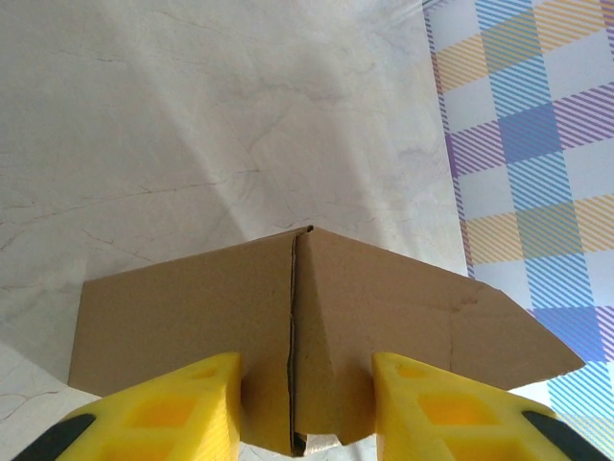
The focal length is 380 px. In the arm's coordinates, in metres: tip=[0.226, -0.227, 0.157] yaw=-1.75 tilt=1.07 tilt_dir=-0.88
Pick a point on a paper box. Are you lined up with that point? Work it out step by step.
Paper box: at (172, 317)
Spot straight below the gripper: (304, 374)
Gap right in the picture ≈ -0.006 m
Gap up in the picture ≈ 0.015 m
Picture right, in the arm's axes = (cos(yaw), sin(yaw)) = (cos(-1.75), sin(-1.75)) = (-0.178, -0.984)
Picture up, in the arm's axes = (-sin(yaw), cos(yaw)) = (0.984, -0.178)
Move = gap right * picture right + gap up * picture up = -0.006 * (-0.178, -0.984) + 0.015 * (0.984, -0.178) = (0.016, 0.003) m
Target = tip + move = (0.226, -0.227) + (0.016, 0.003) = (0.242, -0.224) m
Length of the move = sqrt(0.016^2 + 0.003^2) = 0.016 m
Lined up (within 0.02 m)? 0.016 < 0.02, so yes
